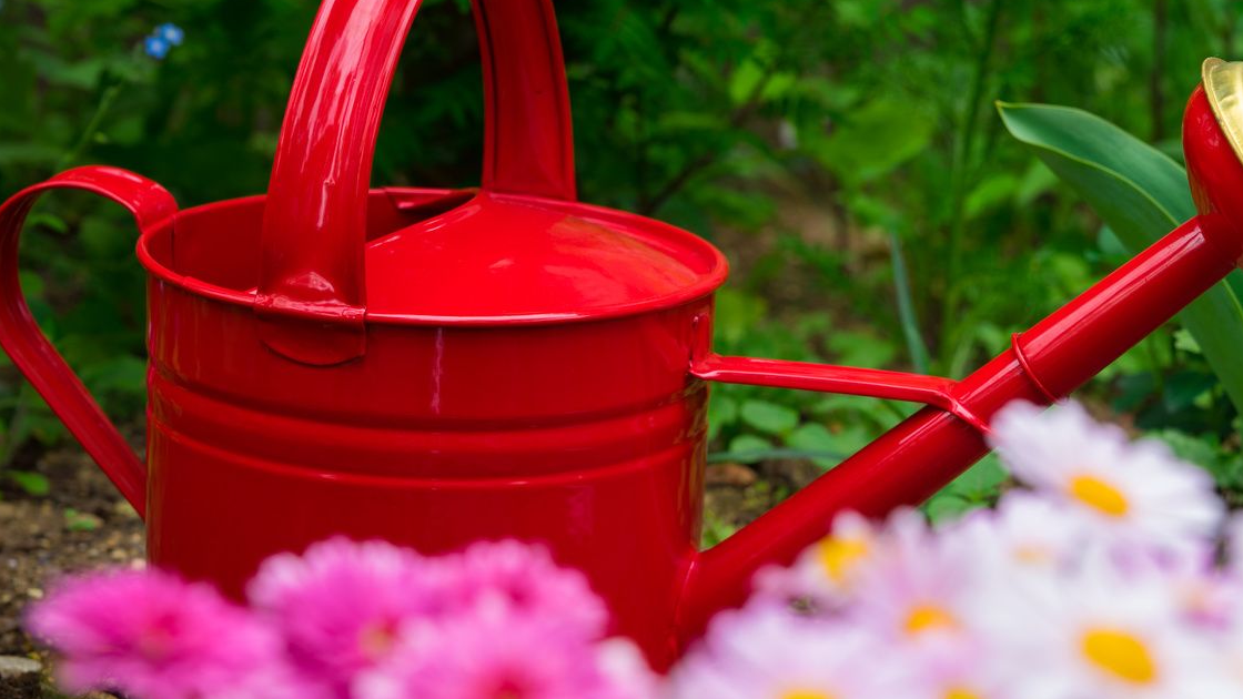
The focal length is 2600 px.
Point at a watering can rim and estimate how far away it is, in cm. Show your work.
Position in the image: (412, 198)
Endpoints: (135, 249), (726, 265)
Size in the image = √((726 − 135)² + (265 − 249)²) = 591 px
Physical size ≈ 17.6 cm
Depth = focal length × physical size ÷ size in the image = 2600 × 17.6 ÷ 591 = 77.4 cm
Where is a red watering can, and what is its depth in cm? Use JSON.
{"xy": [563, 323], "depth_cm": 69.4}
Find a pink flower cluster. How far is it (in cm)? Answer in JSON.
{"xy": [366, 698], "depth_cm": 47.3}
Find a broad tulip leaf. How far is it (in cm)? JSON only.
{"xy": [1215, 314], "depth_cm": 80.2}
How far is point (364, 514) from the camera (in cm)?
70.8
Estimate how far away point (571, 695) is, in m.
0.473
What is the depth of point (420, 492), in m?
0.704
